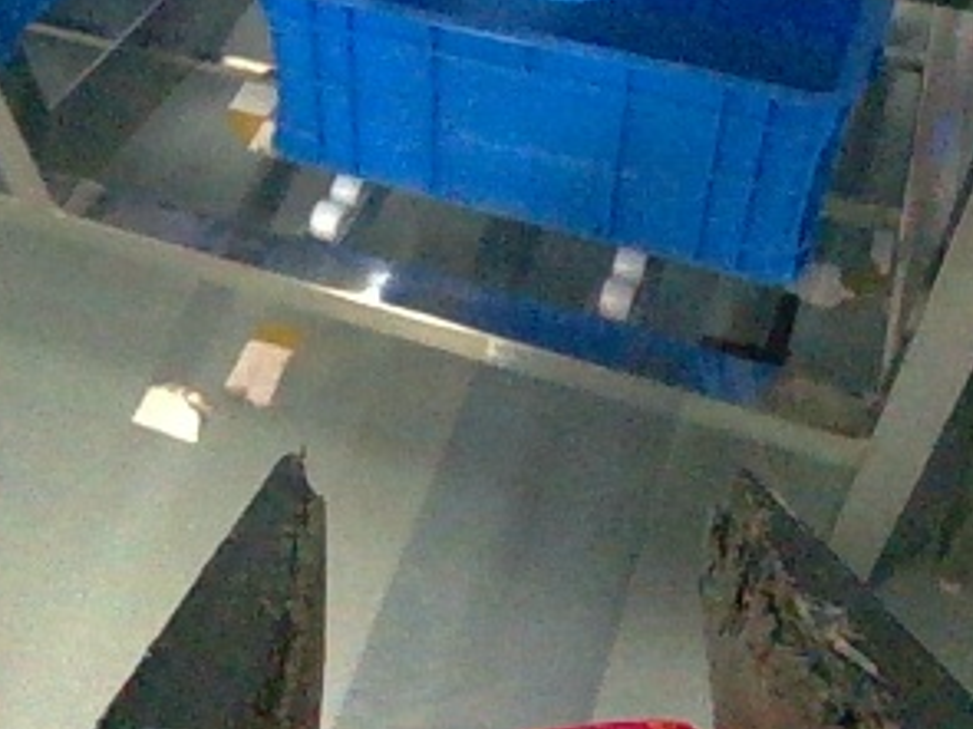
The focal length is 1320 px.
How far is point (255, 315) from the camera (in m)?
1.28
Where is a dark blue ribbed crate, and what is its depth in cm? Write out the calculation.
Position in the image: (661, 117)
Edge pixels: (264, 0), (837, 144)
Apparent size = sqrt((837 - 264)^2 + (144 - 0)^2) = 591 px
True size: about 40.7 cm
Depth = focal length * true size / apparent size = 1320 * 40.7 / 591 = 90.9 cm
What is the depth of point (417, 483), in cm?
115.2
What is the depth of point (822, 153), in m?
0.86
